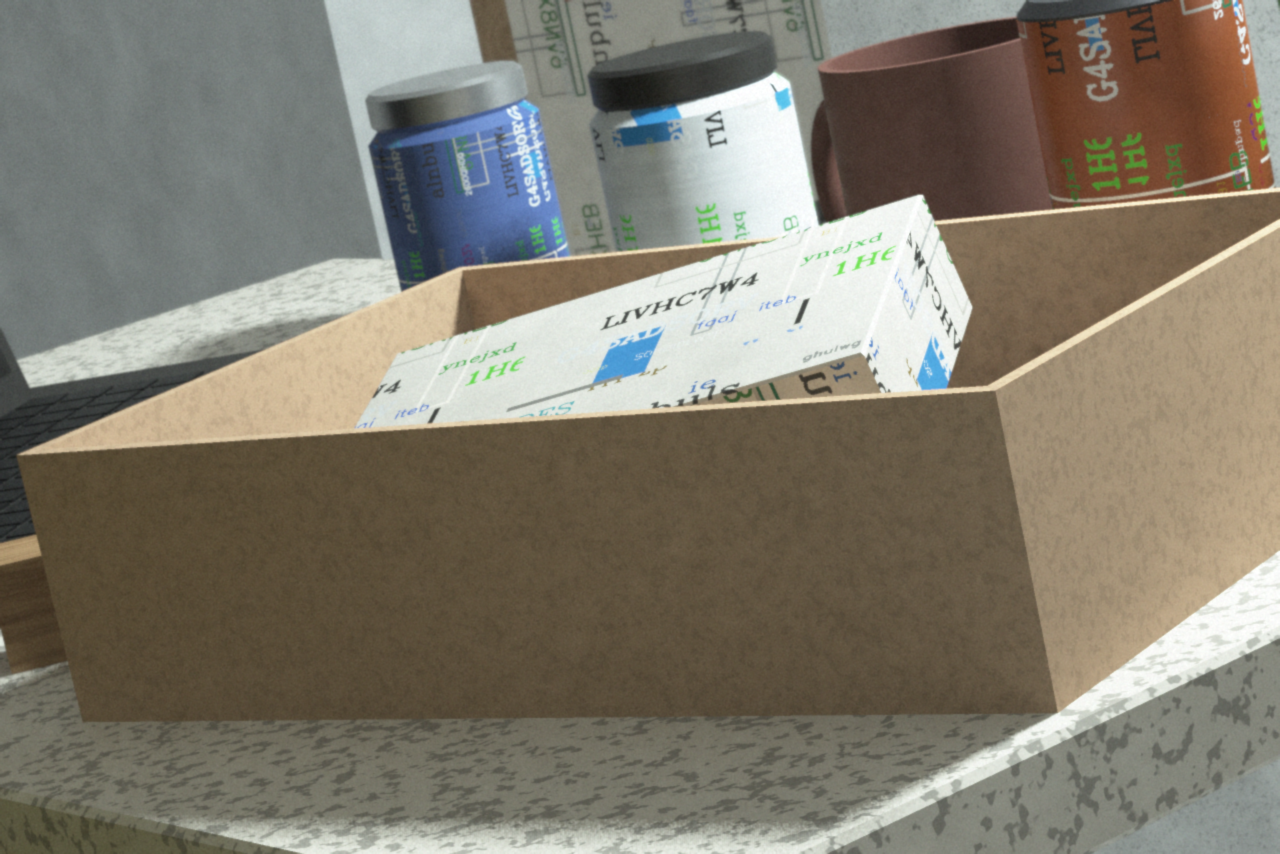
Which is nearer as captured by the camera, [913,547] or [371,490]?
[913,547]

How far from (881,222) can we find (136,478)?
20.4 centimetres

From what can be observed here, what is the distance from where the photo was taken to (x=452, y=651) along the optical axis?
950 mm

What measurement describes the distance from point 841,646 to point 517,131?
0.640m

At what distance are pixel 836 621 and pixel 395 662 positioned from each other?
134mm

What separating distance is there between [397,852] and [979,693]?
0.445 feet

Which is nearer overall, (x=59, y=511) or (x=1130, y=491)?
(x=1130, y=491)

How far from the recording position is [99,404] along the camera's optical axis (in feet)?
4.736

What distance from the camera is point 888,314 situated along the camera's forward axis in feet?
3.129

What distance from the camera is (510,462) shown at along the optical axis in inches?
36.32

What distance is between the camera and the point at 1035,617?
0.851 meters

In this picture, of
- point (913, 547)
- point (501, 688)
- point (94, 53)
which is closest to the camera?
point (913, 547)

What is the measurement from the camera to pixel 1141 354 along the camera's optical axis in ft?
2.938

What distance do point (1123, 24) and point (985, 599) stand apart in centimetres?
29.6

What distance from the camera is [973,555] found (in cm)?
85.6

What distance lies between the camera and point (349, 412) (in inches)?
44.10

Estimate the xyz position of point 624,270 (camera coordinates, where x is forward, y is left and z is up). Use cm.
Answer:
(113.3, 0.5, 4.6)

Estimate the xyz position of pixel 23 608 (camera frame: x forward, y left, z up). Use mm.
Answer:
(1099, 177, -52)

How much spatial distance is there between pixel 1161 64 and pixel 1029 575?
29.7cm

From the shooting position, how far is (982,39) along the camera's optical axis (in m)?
1.292

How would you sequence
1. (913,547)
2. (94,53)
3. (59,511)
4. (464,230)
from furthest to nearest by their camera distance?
(94,53) → (464,230) → (59,511) → (913,547)

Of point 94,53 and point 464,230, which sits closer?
point 464,230

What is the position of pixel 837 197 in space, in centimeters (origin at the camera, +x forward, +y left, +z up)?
(132.2, -6.8, 7.9)
